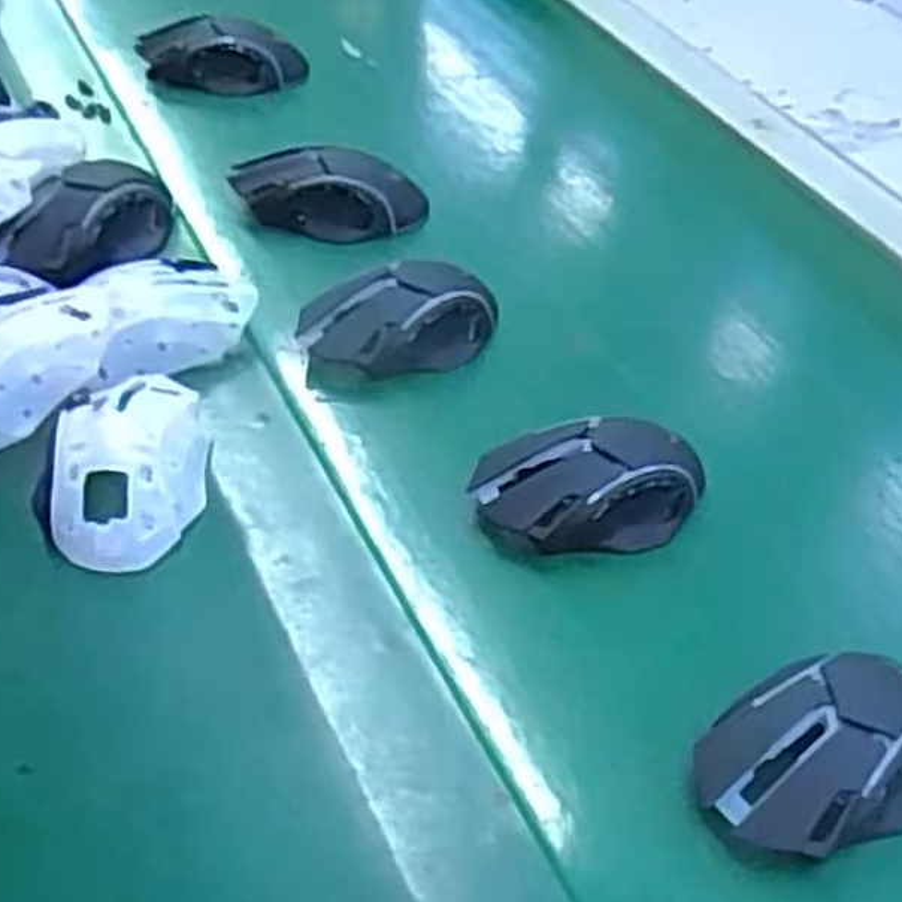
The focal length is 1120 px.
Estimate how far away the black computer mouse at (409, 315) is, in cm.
60.2
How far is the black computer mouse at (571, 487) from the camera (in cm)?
52.8
